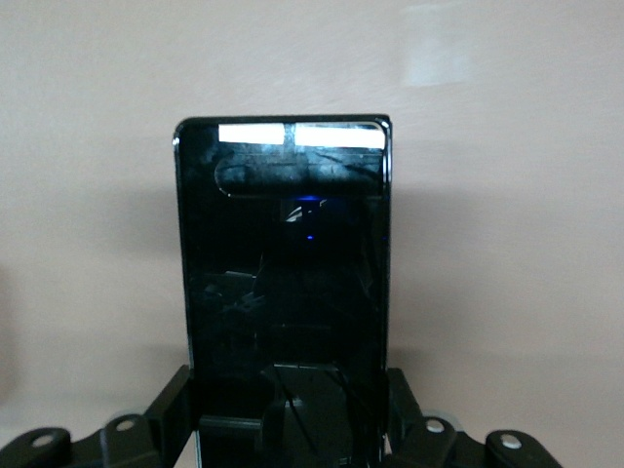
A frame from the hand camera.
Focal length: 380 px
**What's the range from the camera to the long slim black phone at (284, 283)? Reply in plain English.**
In camera coordinates, the long slim black phone at (284, 283) has a depth of 125 mm.

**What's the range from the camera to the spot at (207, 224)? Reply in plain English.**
In camera coordinates, the spot at (207, 224) has a depth of 123 mm.

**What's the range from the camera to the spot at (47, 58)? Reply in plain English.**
In camera coordinates, the spot at (47, 58) has a depth of 151 mm.

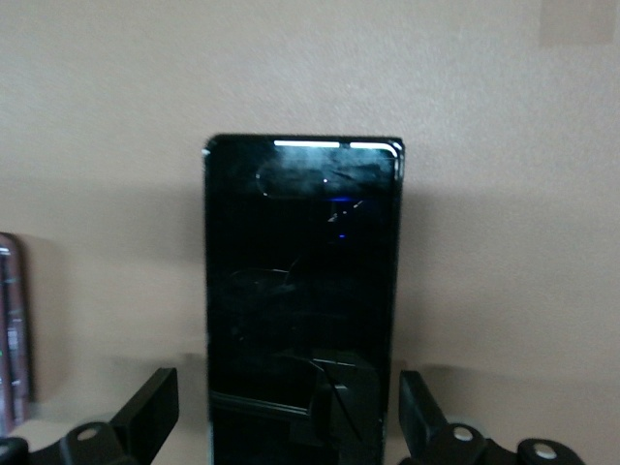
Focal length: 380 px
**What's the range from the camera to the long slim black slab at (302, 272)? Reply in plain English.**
In camera coordinates, the long slim black slab at (302, 272) has a depth of 134 mm.

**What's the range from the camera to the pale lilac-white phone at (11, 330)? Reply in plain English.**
In camera coordinates, the pale lilac-white phone at (11, 330) has a depth of 154 mm.

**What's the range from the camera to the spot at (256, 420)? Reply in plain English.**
In camera coordinates, the spot at (256, 420) has a depth of 148 mm.

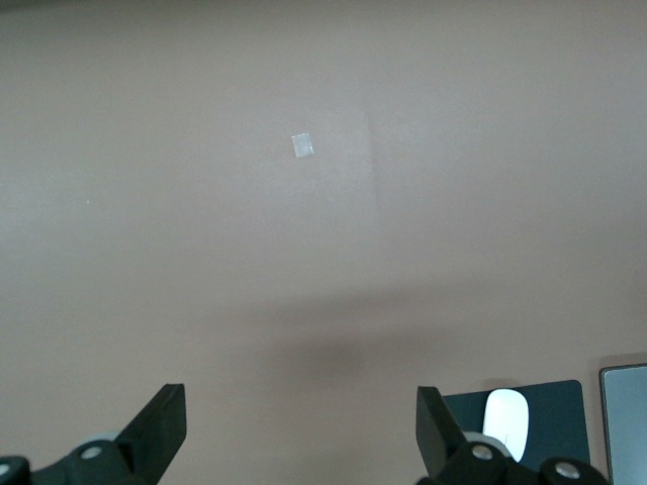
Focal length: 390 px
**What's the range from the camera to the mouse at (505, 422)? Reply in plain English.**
In camera coordinates, the mouse at (505, 422) has a depth of 530 mm.

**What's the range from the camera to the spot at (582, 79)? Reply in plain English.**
In camera coordinates, the spot at (582, 79) has a depth of 500 mm.

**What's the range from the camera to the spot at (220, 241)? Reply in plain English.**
In camera coordinates, the spot at (220, 241) has a depth of 554 mm.

